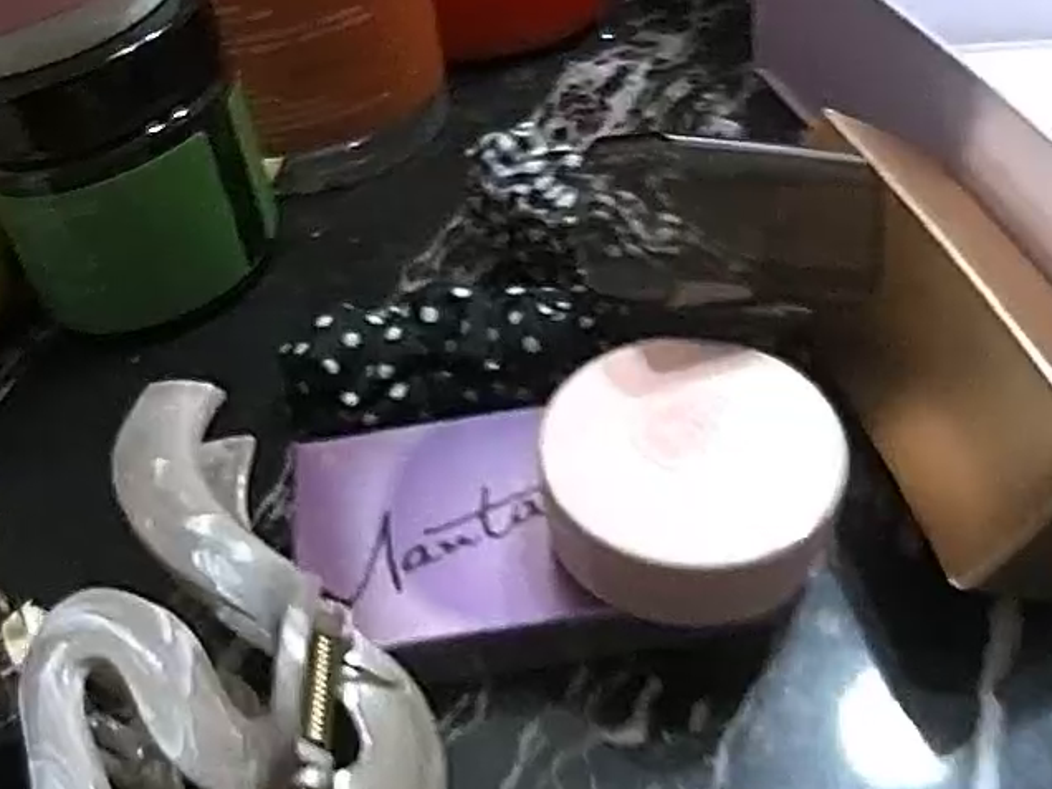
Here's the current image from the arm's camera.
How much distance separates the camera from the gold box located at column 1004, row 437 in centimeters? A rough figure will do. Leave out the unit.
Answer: 15
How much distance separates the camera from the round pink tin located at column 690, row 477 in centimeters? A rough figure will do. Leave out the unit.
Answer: 16
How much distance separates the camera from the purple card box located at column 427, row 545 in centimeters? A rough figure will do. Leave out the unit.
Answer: 18
